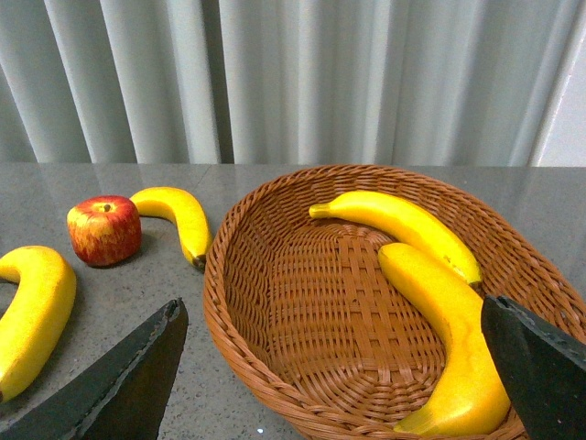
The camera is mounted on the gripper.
**how much deeper in the frame is the point at (109, 337) than the point at (190, 403)
In centimeters, please. Round it. Format: JSON**
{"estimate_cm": 5}

**The point at (496, 204) — depth in centimeters? Round it. Format: JSON**
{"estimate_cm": 50}

**How far is the point at (428, 366) located from the point at (496, 204) in centimeters? Round it. Format: JSON**
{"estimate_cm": 33}

**Find the distance between the point at (252, 406) and the camera. In centimeters, please. Round it. Format: JSON**
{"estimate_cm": 24}

**Who's closer to the camera, the point at (528, 191) or the point at (29, 289)? Format: JSON**
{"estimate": "point at (29, 289)"}

**What's the depth to the point at (428, 366) in centimeters? Round it. Format: JSON**
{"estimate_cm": 26}

